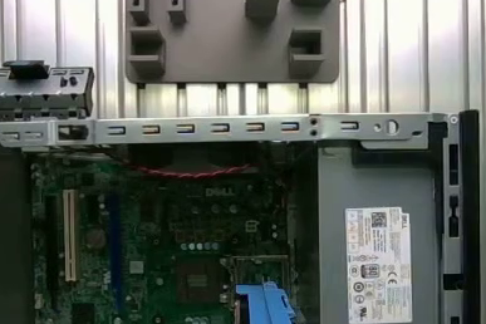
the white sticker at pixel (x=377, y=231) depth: 32.9 centimeters.
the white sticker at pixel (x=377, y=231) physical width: 4.2 centimeters.
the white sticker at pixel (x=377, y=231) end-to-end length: 7.7 centimeters.
